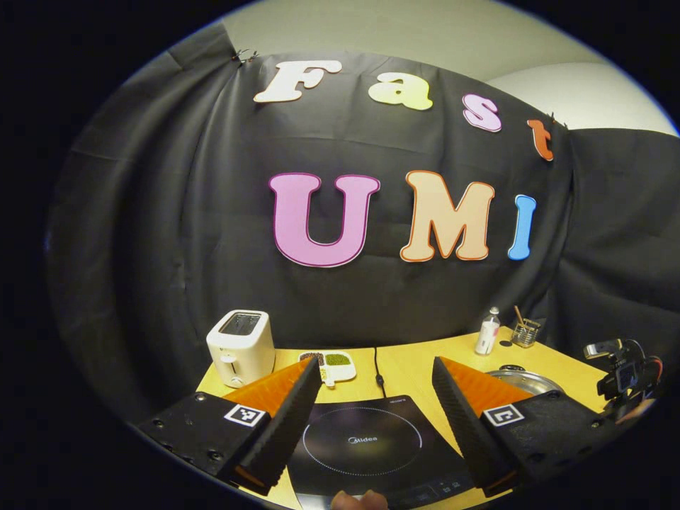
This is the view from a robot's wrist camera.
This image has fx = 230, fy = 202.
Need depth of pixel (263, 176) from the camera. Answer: ~577 millimetres
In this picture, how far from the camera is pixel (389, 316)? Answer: ~674 millimetres
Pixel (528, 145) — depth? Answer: ~583 millimetres
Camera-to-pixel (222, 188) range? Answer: ~574 millimetres
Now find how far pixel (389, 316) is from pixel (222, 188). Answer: ~673 millimetres
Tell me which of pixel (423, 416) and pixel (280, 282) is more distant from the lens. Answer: pixel (280, 282)
